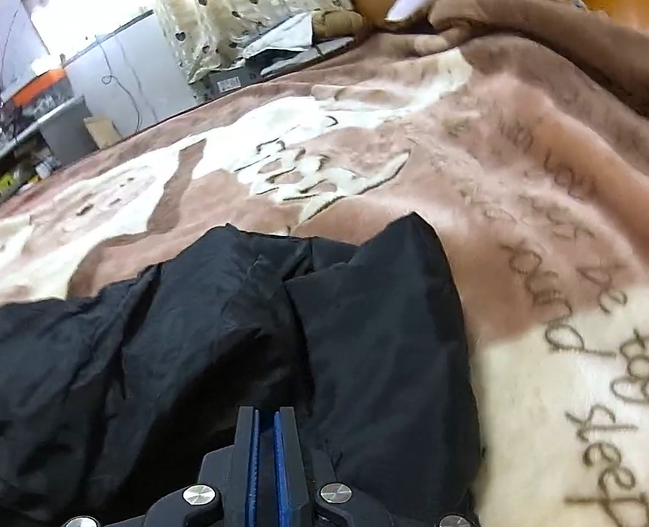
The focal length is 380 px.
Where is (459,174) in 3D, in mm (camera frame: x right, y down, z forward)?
(146, -97, 384)

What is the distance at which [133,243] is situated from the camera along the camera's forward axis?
48.7 centimetres

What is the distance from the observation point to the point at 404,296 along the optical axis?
0.192 metres

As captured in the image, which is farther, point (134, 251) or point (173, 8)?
point (173, 8)

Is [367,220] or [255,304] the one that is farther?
[367,220]

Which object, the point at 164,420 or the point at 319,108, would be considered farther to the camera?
the point at 319,108

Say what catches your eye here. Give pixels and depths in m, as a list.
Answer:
- cluttered shelf [12,155]: 1.438 m
- black garment [204,353]: 0.164 m

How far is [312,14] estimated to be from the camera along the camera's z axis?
1.364m

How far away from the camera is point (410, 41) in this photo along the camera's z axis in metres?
0.771

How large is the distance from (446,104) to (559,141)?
24.4 centimetres

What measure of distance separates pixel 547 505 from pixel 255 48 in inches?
67.91

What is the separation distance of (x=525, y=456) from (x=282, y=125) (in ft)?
2.087

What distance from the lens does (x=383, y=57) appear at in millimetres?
850

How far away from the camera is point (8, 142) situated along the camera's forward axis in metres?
1.382

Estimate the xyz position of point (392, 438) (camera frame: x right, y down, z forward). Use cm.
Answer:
(3.1, 7.2, 14.6)

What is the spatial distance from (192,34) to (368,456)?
1.810m

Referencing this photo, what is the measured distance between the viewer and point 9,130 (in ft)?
4.510

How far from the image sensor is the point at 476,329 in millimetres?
256
